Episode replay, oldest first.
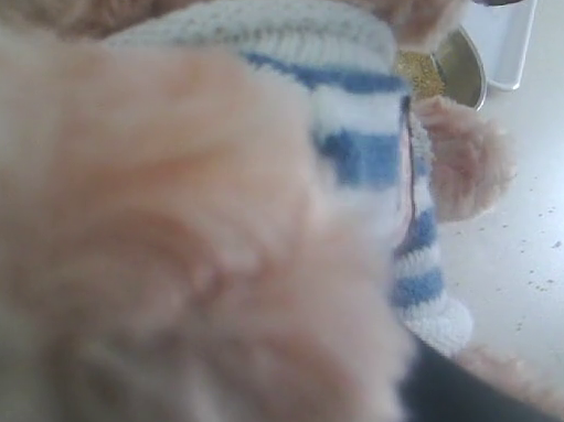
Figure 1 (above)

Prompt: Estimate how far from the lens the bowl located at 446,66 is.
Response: The camera is 0.388 m from the bowl located at 446,66.

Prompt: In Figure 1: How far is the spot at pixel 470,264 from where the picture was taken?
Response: Maybe 0.377 m.

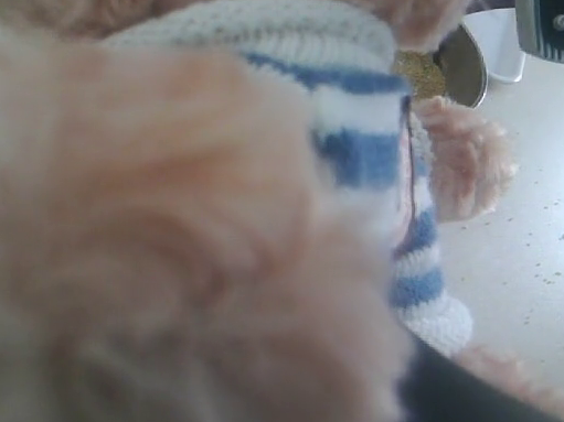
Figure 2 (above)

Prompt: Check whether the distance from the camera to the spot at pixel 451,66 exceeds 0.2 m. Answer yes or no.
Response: yes

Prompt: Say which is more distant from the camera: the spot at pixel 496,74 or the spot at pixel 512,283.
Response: The spot at pixel 496,74, by depth.

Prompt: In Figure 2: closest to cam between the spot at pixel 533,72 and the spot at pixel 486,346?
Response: It looks like the spot at pixel 486,346 is nearer.

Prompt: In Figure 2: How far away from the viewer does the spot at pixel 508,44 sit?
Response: 0.534 m or so.

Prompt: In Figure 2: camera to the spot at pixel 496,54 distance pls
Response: The depth is 0.517 m.

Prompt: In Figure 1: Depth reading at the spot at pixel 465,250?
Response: About 0.382 m.

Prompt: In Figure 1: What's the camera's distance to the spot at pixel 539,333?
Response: 0.370 m.

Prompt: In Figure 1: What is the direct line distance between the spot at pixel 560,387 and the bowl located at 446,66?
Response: The distance is about 0.225 m.

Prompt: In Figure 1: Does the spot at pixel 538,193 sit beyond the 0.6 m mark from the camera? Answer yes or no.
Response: no

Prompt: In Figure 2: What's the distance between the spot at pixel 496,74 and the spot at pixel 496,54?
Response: Best guess: 0.035 m.

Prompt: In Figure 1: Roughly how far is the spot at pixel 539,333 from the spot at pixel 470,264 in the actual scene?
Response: About 0.061 m.

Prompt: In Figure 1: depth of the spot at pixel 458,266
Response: 0.373 m.

